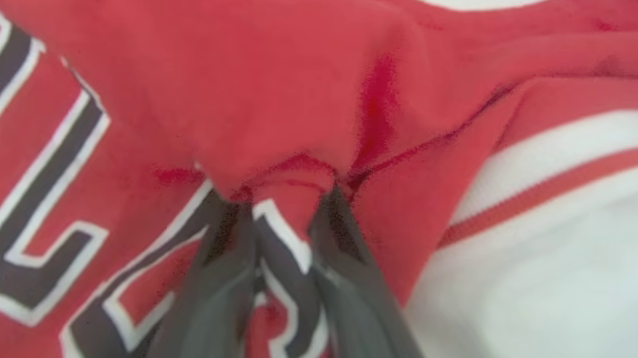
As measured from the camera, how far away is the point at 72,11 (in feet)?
0.338

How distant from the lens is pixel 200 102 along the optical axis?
99 mm

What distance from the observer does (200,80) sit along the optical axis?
10.0 cm

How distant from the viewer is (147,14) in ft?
0.335

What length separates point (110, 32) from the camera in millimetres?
104

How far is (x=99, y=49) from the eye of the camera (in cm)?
10.6

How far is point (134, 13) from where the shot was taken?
0.336 ft
